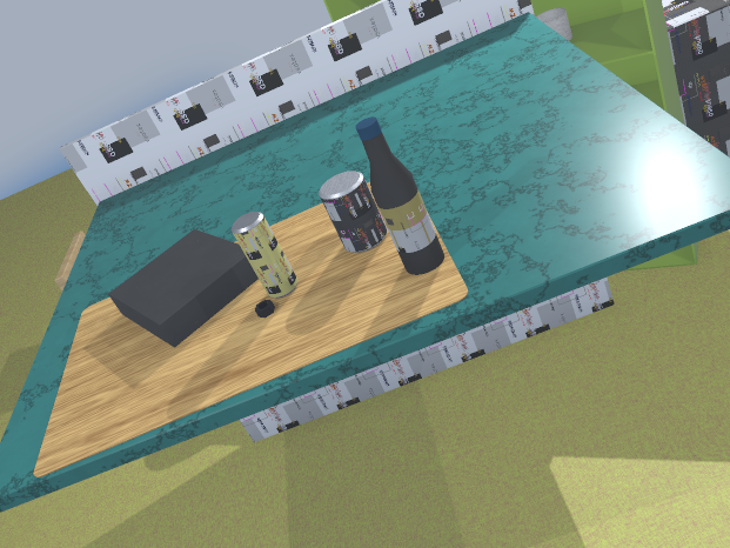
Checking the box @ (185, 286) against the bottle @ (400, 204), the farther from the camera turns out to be the box.
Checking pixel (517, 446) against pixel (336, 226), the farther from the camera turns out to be pixel (517, 446).
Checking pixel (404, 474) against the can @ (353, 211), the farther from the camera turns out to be pixel (404, 474).
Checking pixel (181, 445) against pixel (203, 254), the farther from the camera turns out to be pixel (181, 445).
